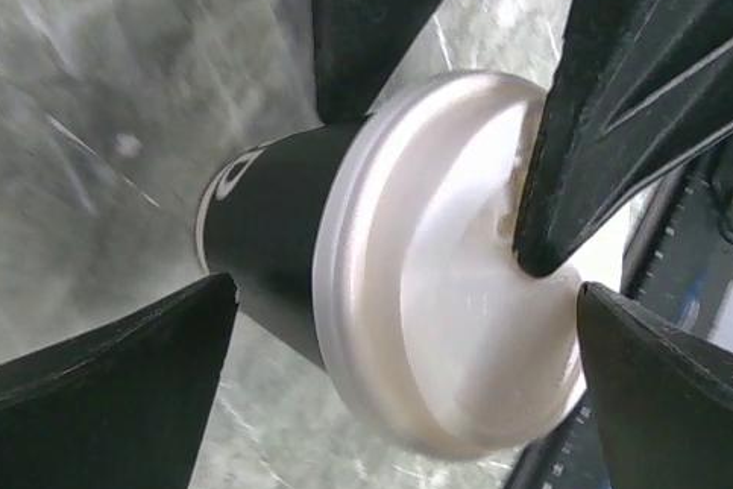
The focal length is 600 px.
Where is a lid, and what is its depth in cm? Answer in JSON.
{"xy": [449, 351], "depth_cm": 11.7}
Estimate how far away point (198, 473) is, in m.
0.208
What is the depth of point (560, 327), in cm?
14.0
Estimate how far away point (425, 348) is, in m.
0.113
